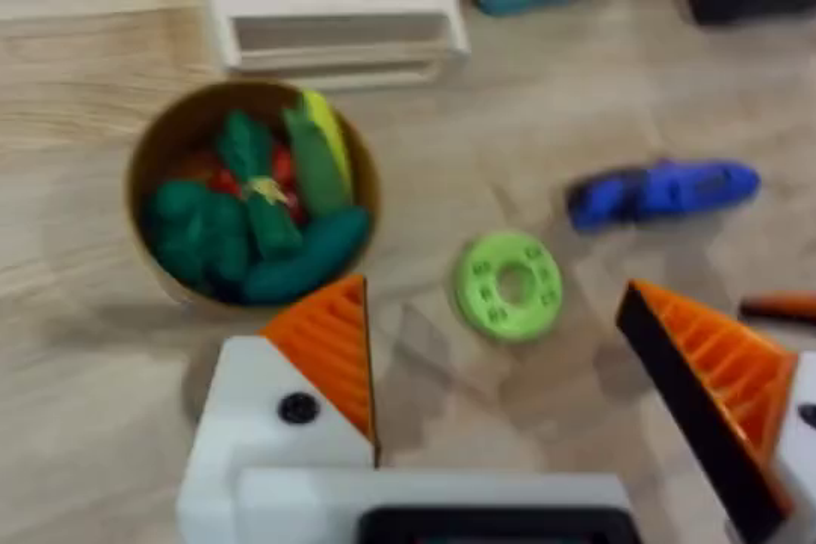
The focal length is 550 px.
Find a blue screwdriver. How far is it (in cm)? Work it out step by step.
Location: (665, 192)
Edges: (658, 162), (667, 217)
Apparent size = sqrt((667 - 658)**2 + (217 - 162)**2) = 56 px
Physical size ~ 5.0 cm
Distance = focal length * physical size / apparent size = 550 * 5.0 / 56 = 49.1 cm
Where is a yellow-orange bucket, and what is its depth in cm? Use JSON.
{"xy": [157, 139], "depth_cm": 29.7}
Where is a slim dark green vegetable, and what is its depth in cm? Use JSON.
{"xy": [302, 260], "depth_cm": 31.4}
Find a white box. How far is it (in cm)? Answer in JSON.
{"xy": [337, 37], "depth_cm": 39.9}
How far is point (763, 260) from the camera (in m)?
0.554
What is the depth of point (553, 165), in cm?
49.2
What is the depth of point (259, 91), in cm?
31.8
